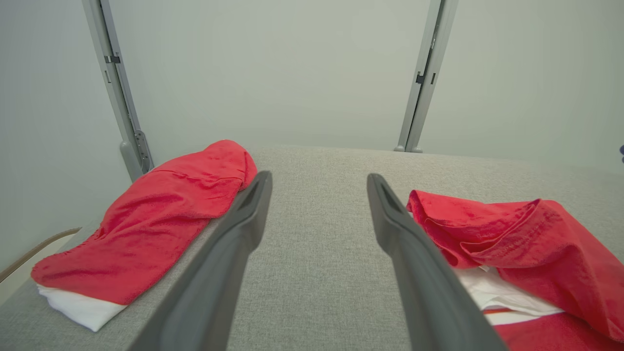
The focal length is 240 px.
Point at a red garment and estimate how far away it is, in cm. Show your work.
Pixel: (523, 238)
Edge pixels: (510, 282), (547, 200)
Size in the image = sqrt((547 - 510)^2 + (282 - 200)^2) = 90 px
Real size ≈ 8.7 cm
Depth = focal length * real size / size in the image = 240 * 8.7 / 90 = 23.2 cm
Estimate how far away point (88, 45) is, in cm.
59.8
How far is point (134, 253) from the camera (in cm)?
22.1
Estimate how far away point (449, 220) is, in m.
0.26
